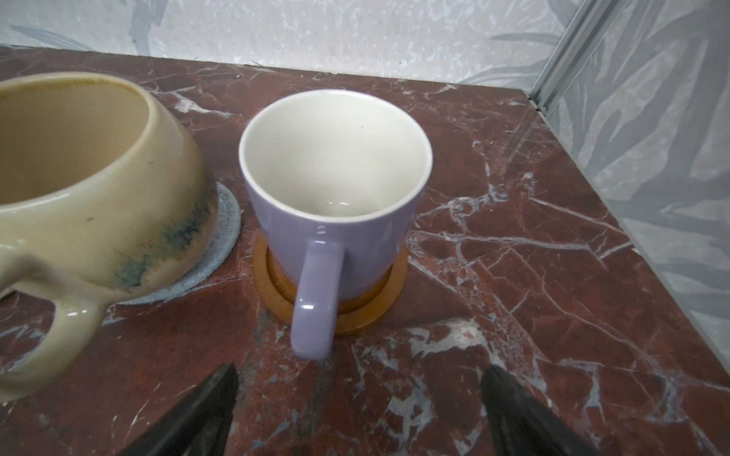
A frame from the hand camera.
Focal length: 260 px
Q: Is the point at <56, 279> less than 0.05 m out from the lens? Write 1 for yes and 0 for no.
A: 0
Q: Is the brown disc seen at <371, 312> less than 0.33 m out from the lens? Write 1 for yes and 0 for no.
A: 1
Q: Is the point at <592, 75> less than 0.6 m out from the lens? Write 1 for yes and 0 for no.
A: 1
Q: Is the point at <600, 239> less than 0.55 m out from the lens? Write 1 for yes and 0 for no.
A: 1
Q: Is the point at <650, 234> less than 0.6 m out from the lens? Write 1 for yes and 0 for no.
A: 1
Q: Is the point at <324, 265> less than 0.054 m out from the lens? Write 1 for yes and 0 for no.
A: 0
